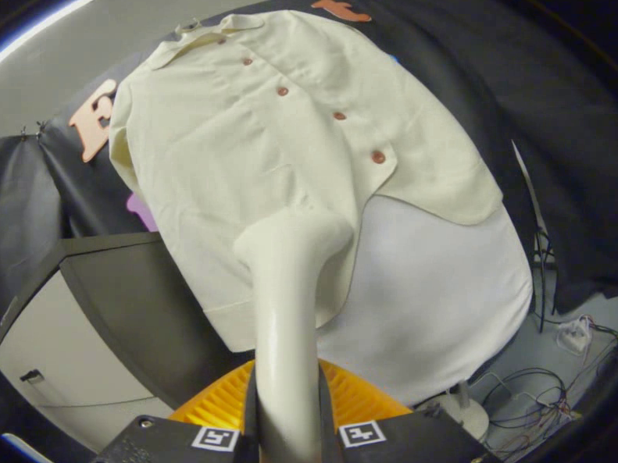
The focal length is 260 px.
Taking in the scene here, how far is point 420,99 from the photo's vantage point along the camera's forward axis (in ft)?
0.909

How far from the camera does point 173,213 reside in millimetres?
263

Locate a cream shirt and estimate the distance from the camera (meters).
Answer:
(268,159), 0.270 meters

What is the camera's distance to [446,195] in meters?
0.266

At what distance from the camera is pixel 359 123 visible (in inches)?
11.00

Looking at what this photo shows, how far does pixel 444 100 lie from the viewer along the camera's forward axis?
23.81 inches

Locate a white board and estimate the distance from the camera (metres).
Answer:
(432, 300), 0.262 metres

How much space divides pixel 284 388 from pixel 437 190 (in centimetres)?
27.2

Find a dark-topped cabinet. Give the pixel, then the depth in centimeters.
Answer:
(119, 308), 15.9 centimeters

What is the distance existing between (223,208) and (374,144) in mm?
188

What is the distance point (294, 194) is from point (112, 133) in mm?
300

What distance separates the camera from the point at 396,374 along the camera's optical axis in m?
0.255

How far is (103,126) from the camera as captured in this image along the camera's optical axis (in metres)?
0.575

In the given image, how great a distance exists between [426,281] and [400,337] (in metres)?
0.080

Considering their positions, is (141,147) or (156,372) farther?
(141,147)

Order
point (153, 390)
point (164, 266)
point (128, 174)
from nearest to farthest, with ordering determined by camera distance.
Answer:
point (153, 390)
point (164, 266)
point (128, 174)

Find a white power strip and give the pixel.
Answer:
[574, 333]

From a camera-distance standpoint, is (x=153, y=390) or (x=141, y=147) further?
(x=141, y=147)

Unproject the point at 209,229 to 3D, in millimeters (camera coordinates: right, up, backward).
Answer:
(-106, 4, -261)

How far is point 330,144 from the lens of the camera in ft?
0.884

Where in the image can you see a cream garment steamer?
(283, 331)

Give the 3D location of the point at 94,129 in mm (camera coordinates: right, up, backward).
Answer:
(-717, 438, -572)
